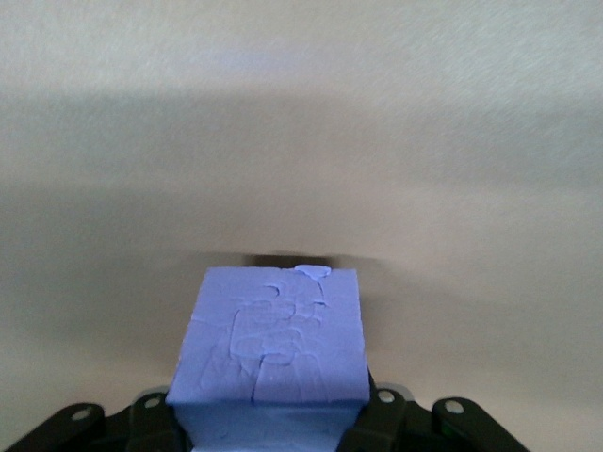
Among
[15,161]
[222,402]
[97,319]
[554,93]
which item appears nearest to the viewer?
[222,402]

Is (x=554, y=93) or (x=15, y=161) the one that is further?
(x=15, y=161)

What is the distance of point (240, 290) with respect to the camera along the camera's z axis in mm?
141

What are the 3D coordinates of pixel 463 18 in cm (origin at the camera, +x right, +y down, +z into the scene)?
(5.8, -7.6, 13.1)

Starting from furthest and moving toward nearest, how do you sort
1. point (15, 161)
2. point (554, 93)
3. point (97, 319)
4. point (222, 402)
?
point (97, 319) → point (15, 161) → point (554, 93) → point (222, 402)

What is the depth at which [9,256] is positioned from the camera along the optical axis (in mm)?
188

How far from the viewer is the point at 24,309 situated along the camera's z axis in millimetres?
200

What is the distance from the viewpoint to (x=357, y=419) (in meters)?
0.104

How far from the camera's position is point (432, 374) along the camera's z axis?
7.35 inches

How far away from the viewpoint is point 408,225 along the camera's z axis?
16.0cm

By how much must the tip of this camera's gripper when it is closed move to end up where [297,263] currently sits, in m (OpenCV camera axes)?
(0.008, -0.043, 0.008)

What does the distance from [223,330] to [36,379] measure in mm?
172

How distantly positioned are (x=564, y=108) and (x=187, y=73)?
14.8 cm

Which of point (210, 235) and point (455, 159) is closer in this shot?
point (455, 159)

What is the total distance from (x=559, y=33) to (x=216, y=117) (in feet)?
0.434

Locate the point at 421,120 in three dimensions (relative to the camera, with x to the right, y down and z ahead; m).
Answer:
(0.047, -0.043, 0.145)

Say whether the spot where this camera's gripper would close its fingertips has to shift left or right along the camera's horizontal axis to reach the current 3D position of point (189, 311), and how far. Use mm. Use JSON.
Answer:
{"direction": "left", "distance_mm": 48}

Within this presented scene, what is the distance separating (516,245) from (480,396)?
86 millimetres

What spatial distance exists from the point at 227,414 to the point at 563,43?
0.171 metres

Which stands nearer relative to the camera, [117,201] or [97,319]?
[117,201]

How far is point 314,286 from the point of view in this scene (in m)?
0.142

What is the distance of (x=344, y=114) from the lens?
0.146 meters

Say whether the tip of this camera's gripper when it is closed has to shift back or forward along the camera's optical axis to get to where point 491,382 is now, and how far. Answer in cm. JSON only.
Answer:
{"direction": "forward", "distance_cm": 2.1}

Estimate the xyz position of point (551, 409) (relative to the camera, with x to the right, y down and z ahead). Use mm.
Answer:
(128, 94, 187)

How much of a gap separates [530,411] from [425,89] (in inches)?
6.80

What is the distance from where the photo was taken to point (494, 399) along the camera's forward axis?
0.619 feet

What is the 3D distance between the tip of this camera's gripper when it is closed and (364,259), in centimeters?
5.9
